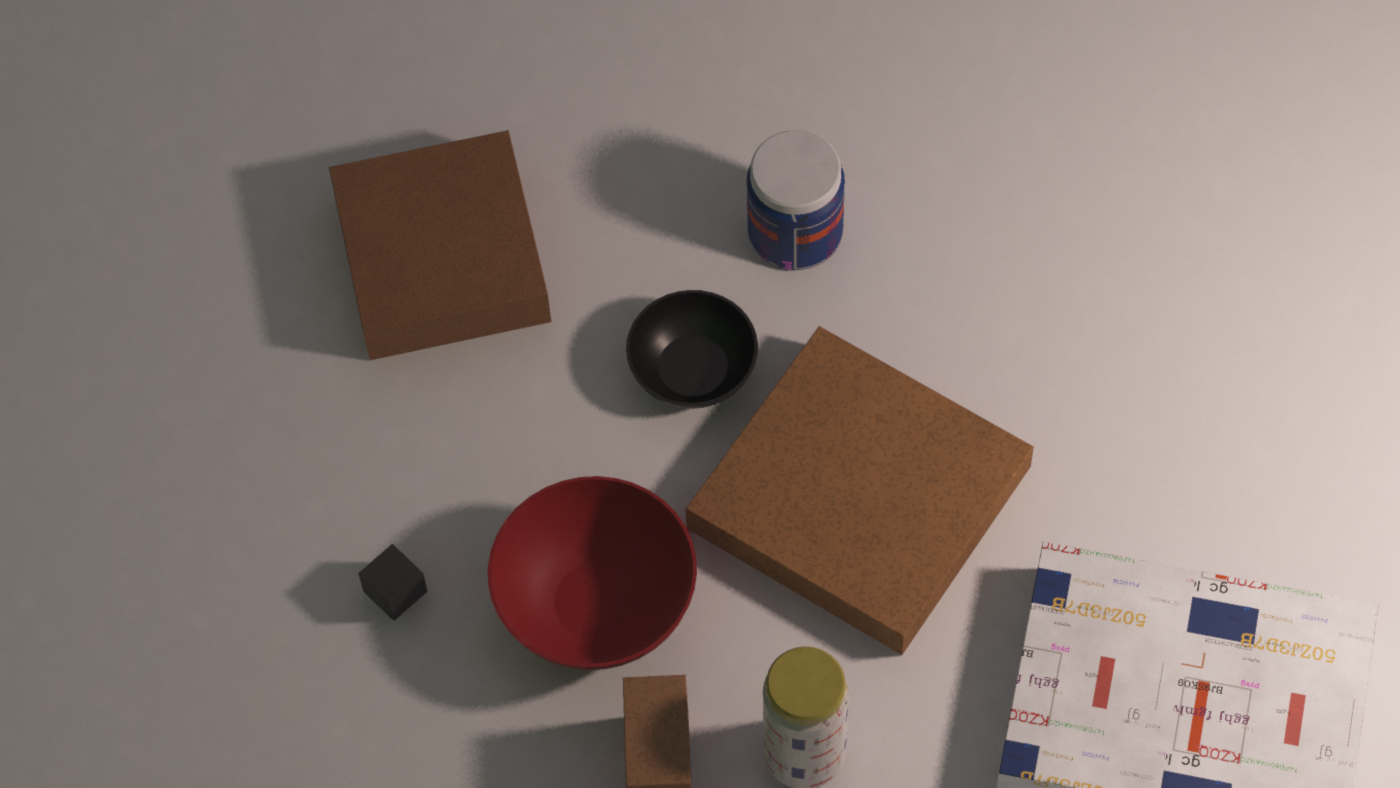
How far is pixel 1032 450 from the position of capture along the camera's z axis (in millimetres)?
2768

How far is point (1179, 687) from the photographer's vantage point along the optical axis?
2646mm

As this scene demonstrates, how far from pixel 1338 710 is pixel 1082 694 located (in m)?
0.202

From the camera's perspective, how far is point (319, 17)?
9.926 feet

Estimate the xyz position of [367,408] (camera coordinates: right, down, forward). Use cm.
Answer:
(-28.4, 1.2, 283.9)

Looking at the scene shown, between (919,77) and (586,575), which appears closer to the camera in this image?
(586,575)

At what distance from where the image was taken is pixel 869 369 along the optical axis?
9.189ft

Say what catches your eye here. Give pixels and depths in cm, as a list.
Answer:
- bowl [592, 572]: 275.9 cm

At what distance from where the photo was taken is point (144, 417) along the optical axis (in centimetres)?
283.9

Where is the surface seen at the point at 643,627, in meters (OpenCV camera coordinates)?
(-0.046, 0.192, 2.730)

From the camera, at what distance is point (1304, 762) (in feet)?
8.577

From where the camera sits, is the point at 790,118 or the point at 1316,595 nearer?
the point at 1316,595

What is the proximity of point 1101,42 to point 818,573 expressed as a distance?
60.2cm

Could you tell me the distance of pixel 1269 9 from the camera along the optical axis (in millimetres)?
3006

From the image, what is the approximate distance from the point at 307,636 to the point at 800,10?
740 mm

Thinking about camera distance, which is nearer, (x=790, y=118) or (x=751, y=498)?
(x=751, y=498)

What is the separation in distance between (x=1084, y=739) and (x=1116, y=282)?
451 millimetres

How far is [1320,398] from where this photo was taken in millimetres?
2823
